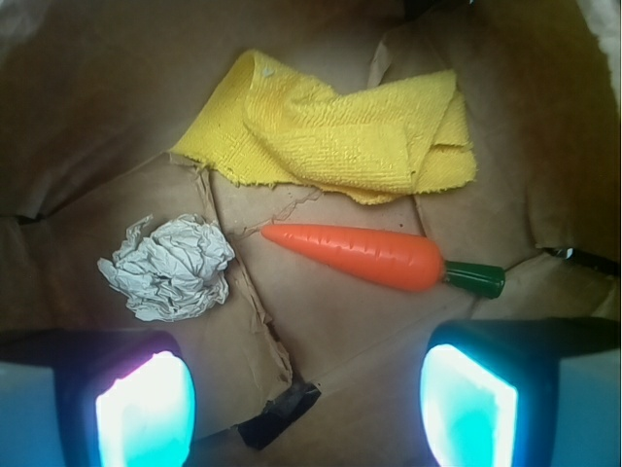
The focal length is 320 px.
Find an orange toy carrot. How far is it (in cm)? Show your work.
Pixel: (364, 255)
Opposite edges: (275, 242), (503, 276)
Size in the image = √((503 - 275)² + (276 - 242)²) = 231 px
True size ≈ 12.4 cm
Depth = focal length × true size / size in the image = 320 × 12.4 / 231 = 17.2 cm
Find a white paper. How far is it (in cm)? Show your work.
Pixel: (170, 265)
Opposite edges: (128, 297), (223, 234)
Size in the image = √((223 - 128)² + (297 - 234)²) = 114 px
True size ≈ 5.7 cm
Depth = focal length × true size / size in the image = 320 × 5.7 / 114 = 16.0 cm
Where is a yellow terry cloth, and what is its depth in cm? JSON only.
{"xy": [340, 141], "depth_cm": 15.3}
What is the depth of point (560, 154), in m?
0.144
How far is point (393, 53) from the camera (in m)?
0.174
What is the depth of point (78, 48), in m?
0.128
